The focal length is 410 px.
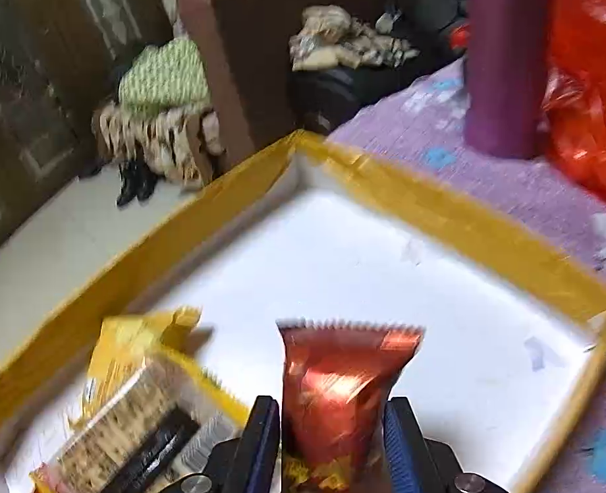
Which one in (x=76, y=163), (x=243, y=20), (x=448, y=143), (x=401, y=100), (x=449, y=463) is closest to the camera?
(x=449, y=463)

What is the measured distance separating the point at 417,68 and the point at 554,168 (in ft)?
3.65

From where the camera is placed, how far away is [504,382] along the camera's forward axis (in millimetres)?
163

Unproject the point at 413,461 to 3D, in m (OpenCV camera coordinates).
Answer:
(0.024, 0.047, 0.079)

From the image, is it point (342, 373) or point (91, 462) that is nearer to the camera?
point (342, 373)

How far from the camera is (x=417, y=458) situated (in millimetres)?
80

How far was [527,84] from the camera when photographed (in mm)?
241

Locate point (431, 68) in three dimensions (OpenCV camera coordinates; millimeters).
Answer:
(428, -628, 1255)

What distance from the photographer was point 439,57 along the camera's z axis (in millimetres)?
1276

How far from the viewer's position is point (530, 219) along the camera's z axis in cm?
22.9

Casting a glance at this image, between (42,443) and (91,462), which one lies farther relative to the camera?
(42,443)

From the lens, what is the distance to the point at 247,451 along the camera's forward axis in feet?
0.28

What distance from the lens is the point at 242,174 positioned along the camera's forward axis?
0.26 m

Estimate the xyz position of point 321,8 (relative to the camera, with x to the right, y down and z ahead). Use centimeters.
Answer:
(4.7, -79.9, 118.8)

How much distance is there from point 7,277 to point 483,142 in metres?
2.58

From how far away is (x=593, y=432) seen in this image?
5.26 inches

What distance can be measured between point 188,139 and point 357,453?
5.276 feet

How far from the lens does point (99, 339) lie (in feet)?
0.68

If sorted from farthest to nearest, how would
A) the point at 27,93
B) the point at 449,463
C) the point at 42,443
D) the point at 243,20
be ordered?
the point at 27,93
the point at 243,20
the point at 42,443
the point at 449,463

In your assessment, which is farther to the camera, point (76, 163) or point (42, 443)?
point (76, 163)

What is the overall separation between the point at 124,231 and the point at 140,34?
182.3 centimetres

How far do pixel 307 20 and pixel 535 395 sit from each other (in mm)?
1306

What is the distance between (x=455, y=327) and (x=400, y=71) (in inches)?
46.09
